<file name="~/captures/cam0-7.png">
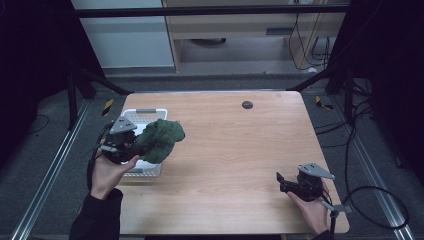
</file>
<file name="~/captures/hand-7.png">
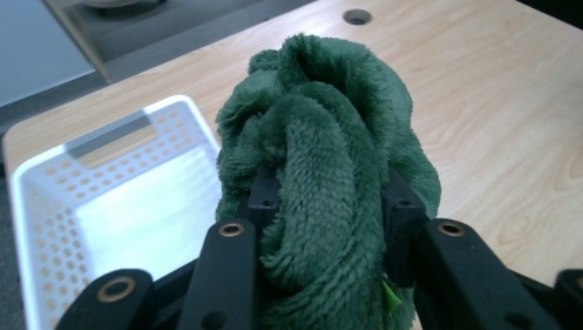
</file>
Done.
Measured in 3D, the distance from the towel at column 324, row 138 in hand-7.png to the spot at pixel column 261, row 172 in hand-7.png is 2.6 centimeters.
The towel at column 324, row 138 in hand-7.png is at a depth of 7.3 centimeters.
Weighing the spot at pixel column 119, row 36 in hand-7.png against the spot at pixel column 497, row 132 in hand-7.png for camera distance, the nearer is the spot at pixel column 497, row 132 in hand-7.png.
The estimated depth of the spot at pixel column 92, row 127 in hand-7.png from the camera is 39.6 centimeters.
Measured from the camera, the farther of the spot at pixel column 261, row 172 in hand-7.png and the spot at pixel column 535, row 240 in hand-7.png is the spot at pixel column 535, row 240 in hand-7.png.
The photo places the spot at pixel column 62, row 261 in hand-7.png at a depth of 25.6 centimeters.
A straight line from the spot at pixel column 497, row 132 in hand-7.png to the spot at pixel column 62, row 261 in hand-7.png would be 47.7 centimeters long.
